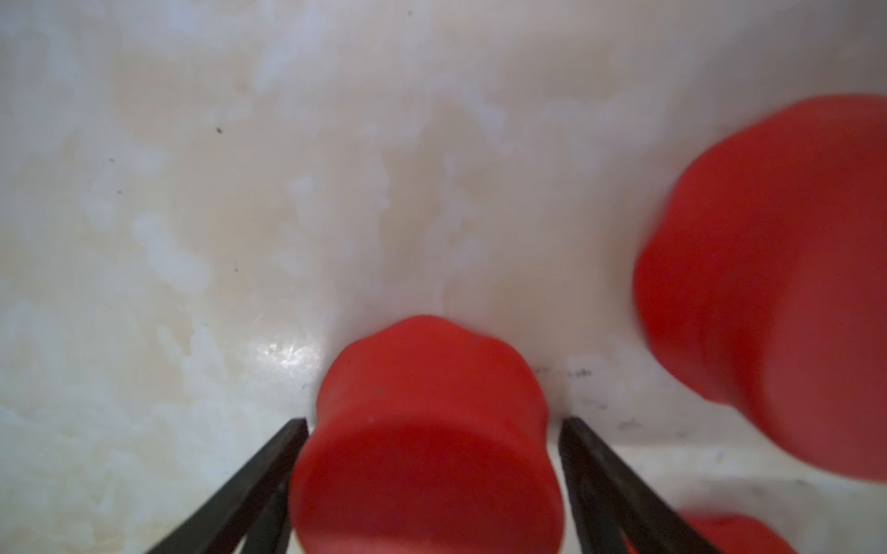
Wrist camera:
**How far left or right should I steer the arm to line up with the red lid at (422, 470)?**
0.003 meters left

